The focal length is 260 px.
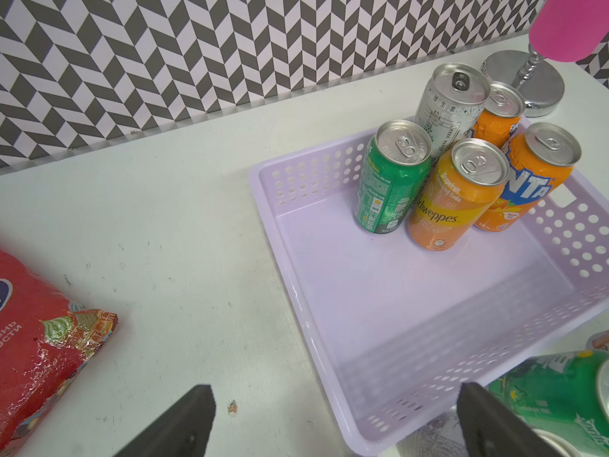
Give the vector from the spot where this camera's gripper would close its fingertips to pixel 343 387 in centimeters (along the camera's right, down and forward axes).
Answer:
(3.3, 9.4, 15.6)

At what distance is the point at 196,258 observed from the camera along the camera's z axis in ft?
1.053

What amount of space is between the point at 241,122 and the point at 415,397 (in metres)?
0.421

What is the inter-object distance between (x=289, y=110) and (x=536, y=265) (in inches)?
16.46

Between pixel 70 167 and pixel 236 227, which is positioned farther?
pixel 70 167

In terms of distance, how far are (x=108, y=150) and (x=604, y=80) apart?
96.4 cm

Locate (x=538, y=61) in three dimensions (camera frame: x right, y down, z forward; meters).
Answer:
(0.397, -0.267, 0.422)

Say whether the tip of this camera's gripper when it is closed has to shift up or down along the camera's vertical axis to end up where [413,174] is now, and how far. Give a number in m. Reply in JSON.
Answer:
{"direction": "up", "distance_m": 0.104}

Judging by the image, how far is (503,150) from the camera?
0.896ft

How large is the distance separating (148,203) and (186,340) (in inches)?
7.32

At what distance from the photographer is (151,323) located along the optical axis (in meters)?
0.285

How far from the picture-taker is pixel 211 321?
283 millimetres

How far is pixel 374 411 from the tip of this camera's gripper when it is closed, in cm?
19.0

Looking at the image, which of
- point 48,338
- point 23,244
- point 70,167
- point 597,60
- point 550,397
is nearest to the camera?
point 550,397

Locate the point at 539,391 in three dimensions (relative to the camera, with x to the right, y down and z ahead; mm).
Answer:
(186, 120, 180)

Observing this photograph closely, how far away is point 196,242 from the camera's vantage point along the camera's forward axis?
33.2cm

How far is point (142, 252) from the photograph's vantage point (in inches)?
12.91

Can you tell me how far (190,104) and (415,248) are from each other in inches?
15.76

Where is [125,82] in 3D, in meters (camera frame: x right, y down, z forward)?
(-0.241, -0.184, 0.383)

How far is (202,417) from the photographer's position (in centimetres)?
8.2

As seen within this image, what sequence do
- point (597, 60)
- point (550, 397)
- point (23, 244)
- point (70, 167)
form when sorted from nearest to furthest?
point (550, 397), point (23, 244), point (70, 167), point (597, 60)

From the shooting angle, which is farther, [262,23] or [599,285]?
[262,23]

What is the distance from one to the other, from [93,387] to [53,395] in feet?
0.093

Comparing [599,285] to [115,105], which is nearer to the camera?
[599,285]

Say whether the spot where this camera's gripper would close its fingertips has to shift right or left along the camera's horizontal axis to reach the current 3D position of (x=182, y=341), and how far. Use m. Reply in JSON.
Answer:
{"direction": "left", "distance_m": 0.136}

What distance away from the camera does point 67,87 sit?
0.365 metres

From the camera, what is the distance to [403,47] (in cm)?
50.0
